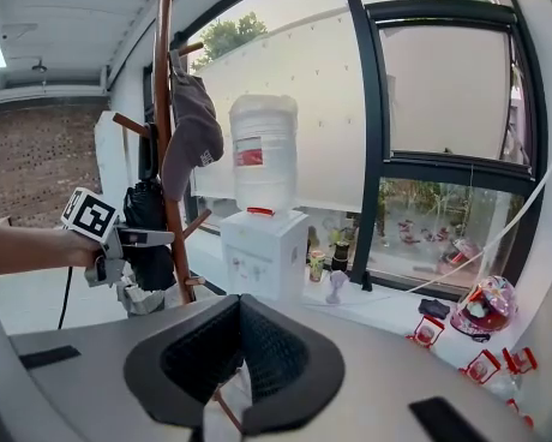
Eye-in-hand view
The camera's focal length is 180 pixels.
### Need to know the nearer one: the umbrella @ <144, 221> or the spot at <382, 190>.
The umbrella @ <144, 221>.

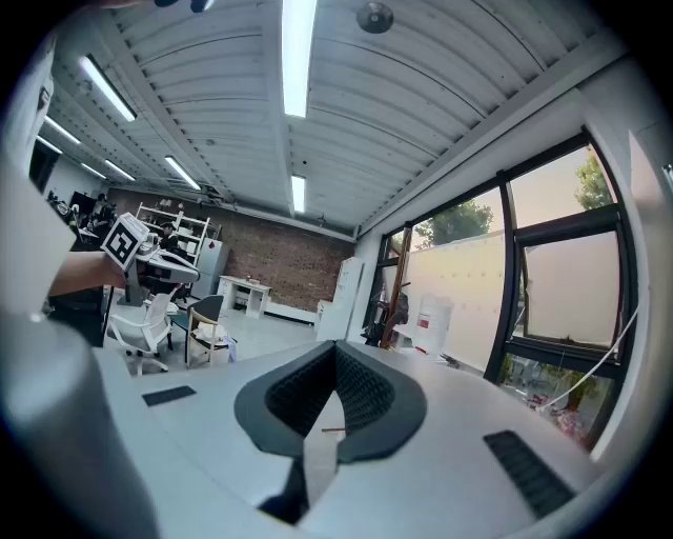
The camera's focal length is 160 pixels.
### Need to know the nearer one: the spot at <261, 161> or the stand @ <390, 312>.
The stand @ <390, 312>.

